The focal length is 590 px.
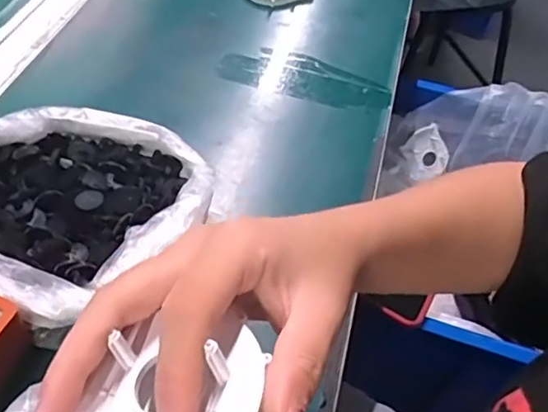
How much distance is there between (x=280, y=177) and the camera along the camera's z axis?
50.8cm

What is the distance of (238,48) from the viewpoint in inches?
23.77

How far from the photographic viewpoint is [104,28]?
589 mm

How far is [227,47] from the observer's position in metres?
0.604

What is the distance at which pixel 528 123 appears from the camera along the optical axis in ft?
2.724

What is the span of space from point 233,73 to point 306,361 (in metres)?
0.428

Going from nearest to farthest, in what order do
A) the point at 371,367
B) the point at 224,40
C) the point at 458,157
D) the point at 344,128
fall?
the point at 344,128 → the point at 224,40 → the point at 371,367 → the point at 458,157

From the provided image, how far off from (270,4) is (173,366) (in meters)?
0.554

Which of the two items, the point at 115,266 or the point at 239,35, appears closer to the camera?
the point at 115,266

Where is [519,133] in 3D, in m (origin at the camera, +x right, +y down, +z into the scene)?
(0.343, -0.103, 0.845)

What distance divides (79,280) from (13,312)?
0.050 metres

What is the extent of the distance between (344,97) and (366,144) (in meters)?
0.060

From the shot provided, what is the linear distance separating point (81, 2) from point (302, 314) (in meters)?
0.523

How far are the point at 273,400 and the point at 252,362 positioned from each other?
1.7 cm

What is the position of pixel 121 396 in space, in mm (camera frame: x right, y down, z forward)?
(-52, 65, 202)

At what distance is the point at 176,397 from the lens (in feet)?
0.598

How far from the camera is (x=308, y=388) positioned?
0.647ft

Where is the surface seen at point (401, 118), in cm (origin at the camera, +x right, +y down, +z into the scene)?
(18.6, -12.9, 86.9)

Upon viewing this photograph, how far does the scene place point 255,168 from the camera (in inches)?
19.87

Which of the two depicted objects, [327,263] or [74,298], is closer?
[327,263]

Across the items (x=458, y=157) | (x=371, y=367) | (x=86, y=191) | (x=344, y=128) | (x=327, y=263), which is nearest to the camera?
(x=327, y=263)

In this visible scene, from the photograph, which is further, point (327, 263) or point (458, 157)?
point (458, 157)

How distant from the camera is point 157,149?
446 mm
